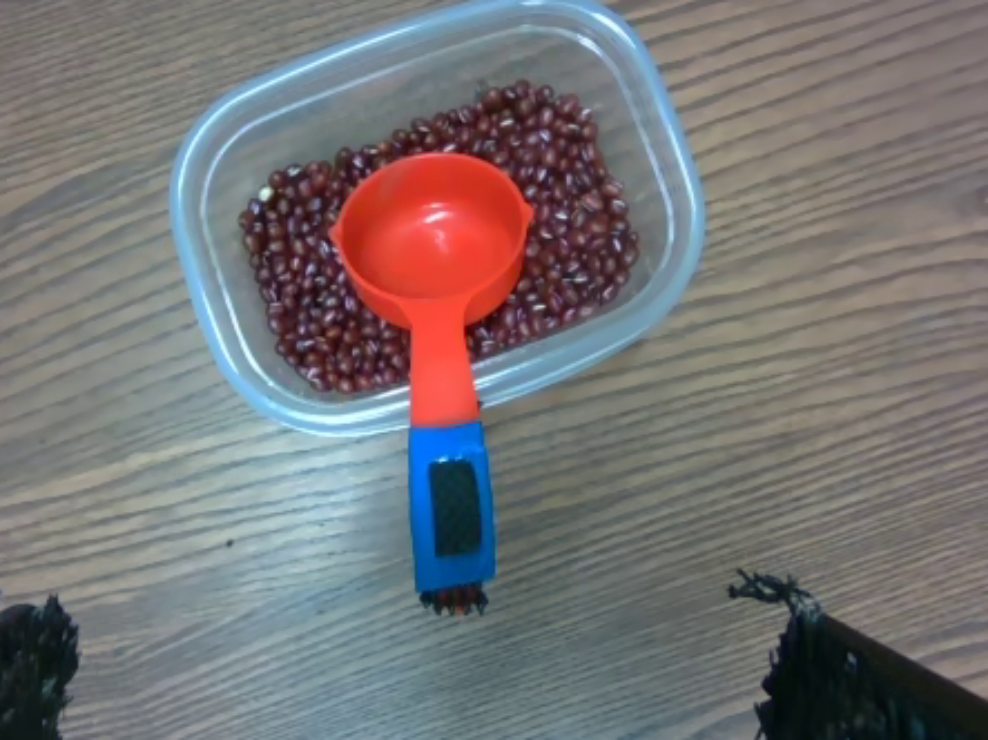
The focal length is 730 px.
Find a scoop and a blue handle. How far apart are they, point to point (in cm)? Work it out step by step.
Scoop: at (427, 230), depth ~ 26.6 cm
Blue handle: at (451, 495), depth ~ 19.9 cm
Gap across the image ~ 8.7 cm
Depth gap = 26.6 - 19.9 = 6.7 cm
Straight-line distance = sqrt(gap across the image**2 + depth gap**2) = sqrt(8.7**2 + 6.7**2) = 11.0 cm
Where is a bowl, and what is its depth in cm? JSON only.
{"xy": [547, 36], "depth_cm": 23.4}
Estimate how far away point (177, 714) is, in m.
0.29
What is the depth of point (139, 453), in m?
0.29
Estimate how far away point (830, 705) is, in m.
0.08
